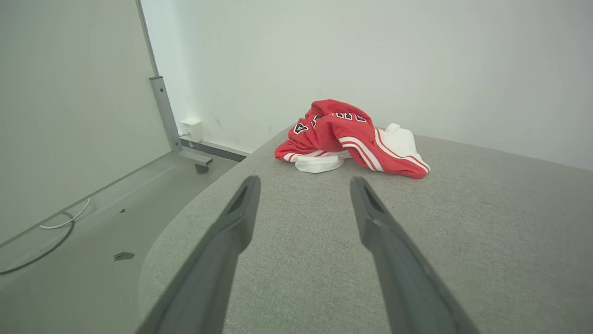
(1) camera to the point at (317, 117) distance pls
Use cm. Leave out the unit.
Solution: 41.1
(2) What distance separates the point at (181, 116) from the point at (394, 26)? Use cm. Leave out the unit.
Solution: 94.7
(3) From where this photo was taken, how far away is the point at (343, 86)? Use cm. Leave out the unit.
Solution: 69.6
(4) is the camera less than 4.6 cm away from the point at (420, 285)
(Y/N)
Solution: N
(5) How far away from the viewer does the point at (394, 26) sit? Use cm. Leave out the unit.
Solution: 57.3
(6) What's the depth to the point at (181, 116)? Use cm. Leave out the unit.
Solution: 105.3
